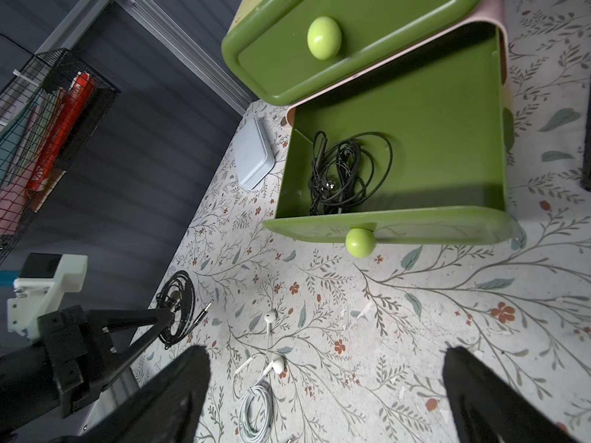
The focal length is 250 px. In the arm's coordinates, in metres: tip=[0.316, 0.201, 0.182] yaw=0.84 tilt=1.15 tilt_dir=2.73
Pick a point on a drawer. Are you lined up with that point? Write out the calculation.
Drawer: at (269, 57)
Going straight down, the gripper lands at: (445, 380)
Gap right in the picture ≈ -0.041 m
Gap up in the picture ≈ 0.208 m
Picture right, in the arm's axes = (cos(yaw), sin(yaw)) = (cos(0.84), sin(0.84)) = (0.667, 0.745)
Picture up, in the arm's axes = (-sin(yaw), cos(yaw)) = (-0.745, 0.667)
Move = gap right × picture right + gap up × picture up = -0.041 × (0.667, 0.745) + 0.208 × (-0.745, 0.667) = (-0.182, 0.108) m
New position = tip + move = (0.316, 0.201) + (-0.182, 0.108) = (0.134, 0.309) m
Length of the move = √((-0.182)² + 0.108²) = 0.212 m
Lined up (within 0.02 m)? 0.212 ≥ 0.02, so no
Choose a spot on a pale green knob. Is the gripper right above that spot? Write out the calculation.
Pale green knob: at (323, 33)
Going straight down, the gripper lands at: (445, 380)
Gap right in the picture ≈ 0.014 m, after correcting for the viewing angle (in raw pixels, the point is left of the landing spot)
Gap up in the picture ≈ 0.178 m
Picture right, in the arm's axes = (cos(yaw), sin(yaw)) = (cos(0.84), sin(0.84)) = (0.667, 0.745)
Picture up, in the arm's axes = (-sin(yaw), cos(yaw)) = (-0.745, 0.667)
Move = gap right × picture right + gap up × picture up = 0.014 × (0.667, 0.745) + 0.178 × (-0.745, 0.667) = (-0.123, 0.129) m
New position = tip + move = (0.316, 0.201) + (-0.123, 0.129) = (0.193, 0.330) m
Length of the move = √((-0.123)² + 0.129²) = 0.178 m
Lined up (within 0.02 m)? 0.178 ≥ 0.02, so no
